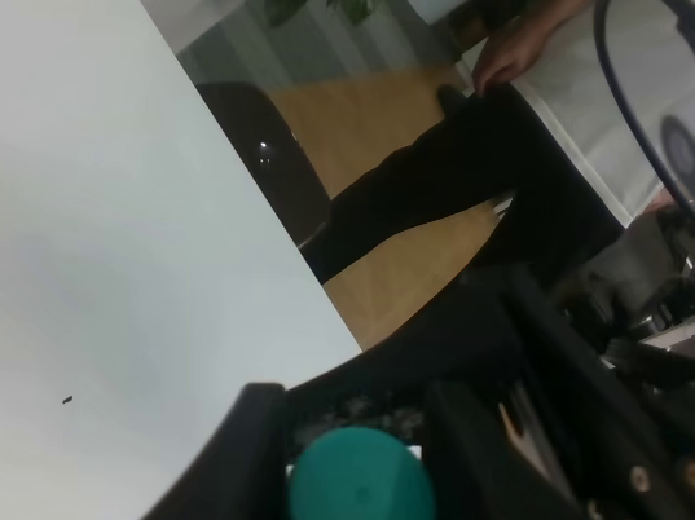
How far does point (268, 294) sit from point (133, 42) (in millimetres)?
238

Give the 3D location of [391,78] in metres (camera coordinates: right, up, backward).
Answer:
(0.176, 0.730, -3.147)

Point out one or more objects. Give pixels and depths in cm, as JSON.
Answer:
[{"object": "teal cap", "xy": [363, 494], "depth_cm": 10.2}]

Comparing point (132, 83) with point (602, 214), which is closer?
point (132, 83)

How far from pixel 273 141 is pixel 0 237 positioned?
2.542 ft

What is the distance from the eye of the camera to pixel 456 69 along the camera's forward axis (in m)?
3.852

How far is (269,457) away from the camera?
102 mm

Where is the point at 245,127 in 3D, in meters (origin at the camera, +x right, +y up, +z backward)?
(-0.154, 0.200, -1.176)

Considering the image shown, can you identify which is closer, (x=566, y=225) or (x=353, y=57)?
(x=566, y=225)

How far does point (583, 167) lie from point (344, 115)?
1.560 m

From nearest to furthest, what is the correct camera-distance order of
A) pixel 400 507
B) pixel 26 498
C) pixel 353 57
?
pixel 400 507
pixel 26 498
pixel 353 57

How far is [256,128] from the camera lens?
1201 millimetres

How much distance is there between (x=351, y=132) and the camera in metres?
2.661

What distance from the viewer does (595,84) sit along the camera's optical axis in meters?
1.147

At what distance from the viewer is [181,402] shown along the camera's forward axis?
522 mm

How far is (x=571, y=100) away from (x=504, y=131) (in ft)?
0.407

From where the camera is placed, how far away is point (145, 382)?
1.660 feet

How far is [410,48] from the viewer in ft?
11.389
